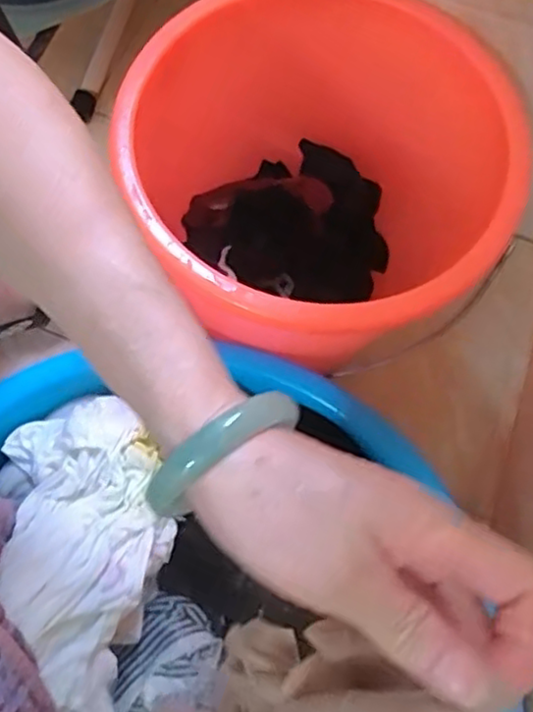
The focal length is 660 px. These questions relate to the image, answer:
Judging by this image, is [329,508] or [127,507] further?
[127,507]

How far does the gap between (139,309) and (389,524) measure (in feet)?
0.378

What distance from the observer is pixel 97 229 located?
10.03 inches

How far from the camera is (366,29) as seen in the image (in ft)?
1.871

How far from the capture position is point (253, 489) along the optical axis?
0.229m

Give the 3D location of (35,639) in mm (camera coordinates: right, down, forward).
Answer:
(-156, 187, 446)

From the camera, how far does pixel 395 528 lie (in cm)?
22.5

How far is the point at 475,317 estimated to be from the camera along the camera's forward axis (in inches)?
33.85

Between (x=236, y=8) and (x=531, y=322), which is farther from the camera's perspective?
(x=531, y=322)

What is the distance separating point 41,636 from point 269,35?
54.4cm

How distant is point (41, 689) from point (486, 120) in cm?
55.3

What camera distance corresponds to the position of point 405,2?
1.822ft

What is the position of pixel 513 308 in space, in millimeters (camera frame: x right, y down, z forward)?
(294, -61, 841)

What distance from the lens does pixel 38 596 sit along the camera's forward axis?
453 mm

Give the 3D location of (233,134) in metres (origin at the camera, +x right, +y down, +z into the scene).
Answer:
(-0.039, -0.248, 0.718)

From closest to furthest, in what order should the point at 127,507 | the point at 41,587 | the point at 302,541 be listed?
the point at 302,541 → the point at 41,587 → the point at 127,507

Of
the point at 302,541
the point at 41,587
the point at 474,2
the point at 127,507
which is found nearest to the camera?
the point at 302,541

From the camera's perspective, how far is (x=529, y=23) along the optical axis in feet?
1.916

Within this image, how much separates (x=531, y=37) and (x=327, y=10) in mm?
182

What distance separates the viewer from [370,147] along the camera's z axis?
0.671 metres

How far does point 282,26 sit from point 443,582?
1.735ft

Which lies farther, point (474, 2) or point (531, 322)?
point (531, 322)

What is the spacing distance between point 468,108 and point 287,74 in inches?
7.12
